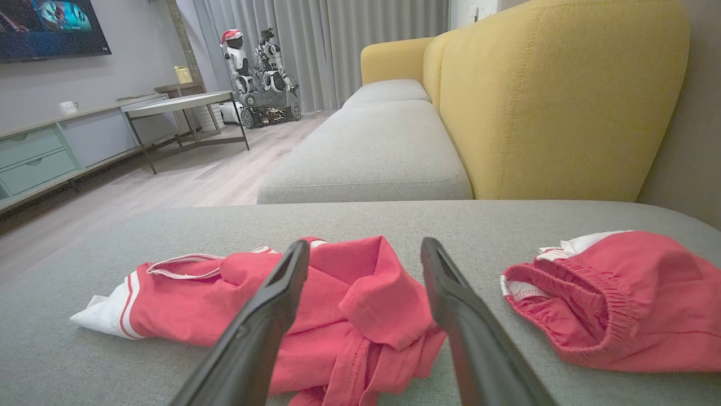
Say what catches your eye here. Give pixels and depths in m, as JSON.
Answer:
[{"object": "garment", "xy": [349, 299], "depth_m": 0.195}]

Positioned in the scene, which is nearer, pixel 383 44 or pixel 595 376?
pixel 595 376

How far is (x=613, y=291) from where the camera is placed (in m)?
0.201

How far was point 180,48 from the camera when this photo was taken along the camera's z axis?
3.083m

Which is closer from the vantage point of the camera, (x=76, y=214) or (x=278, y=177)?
(x=278, y=177)

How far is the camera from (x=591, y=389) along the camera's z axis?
197 mm

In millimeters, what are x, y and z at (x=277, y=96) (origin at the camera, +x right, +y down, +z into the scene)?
(-983, -1521, 3256)

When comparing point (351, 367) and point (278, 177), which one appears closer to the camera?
point (351, 367)

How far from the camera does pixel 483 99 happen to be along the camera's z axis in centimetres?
61.9

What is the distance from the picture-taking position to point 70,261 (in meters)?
0.444

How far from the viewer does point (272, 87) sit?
10.550 feet

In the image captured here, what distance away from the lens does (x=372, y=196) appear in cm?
67.3

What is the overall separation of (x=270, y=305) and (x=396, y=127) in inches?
38.51

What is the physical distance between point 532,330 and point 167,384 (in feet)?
1.073

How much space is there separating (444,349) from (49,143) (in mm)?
2552

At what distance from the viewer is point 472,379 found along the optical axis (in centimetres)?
6.4

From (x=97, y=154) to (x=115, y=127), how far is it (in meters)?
0.275

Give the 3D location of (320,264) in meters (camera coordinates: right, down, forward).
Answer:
(-0.034, 0.032, 0.233)
